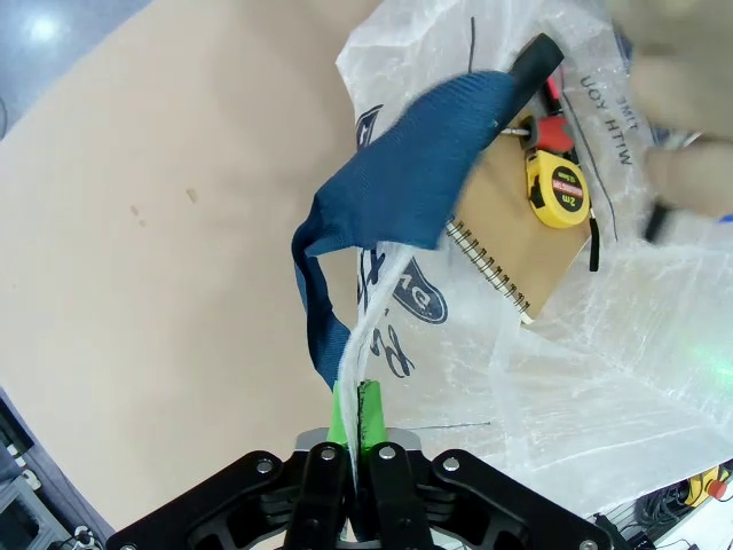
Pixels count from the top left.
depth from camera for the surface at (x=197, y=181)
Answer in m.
About 0.332m.

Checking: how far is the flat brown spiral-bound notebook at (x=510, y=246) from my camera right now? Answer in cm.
About 26.9cm.

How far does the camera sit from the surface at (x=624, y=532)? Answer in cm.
About 65.1cm.

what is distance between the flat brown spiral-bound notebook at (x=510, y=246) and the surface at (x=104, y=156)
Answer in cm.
About 35.9cm.

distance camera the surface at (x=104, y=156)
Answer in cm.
About 32.3cm.

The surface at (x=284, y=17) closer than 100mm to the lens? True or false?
False.

